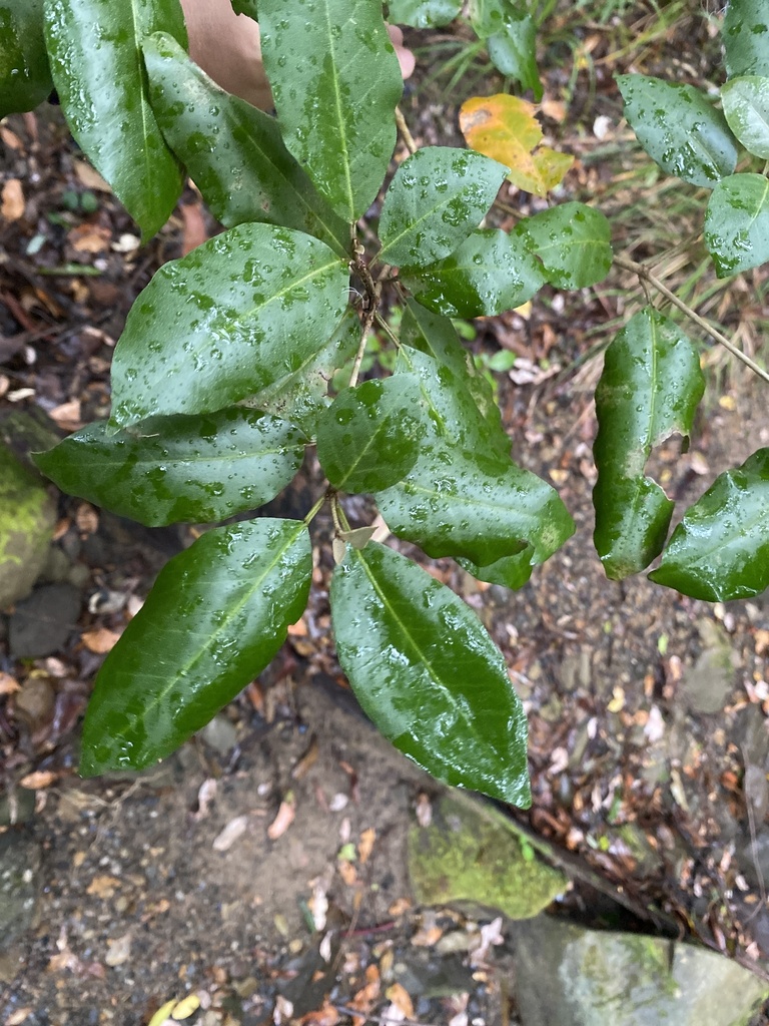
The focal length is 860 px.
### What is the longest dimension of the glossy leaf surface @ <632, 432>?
103 millimeters

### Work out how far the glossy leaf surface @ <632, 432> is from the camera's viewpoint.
326 millimeters

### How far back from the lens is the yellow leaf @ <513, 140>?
376 millimeters

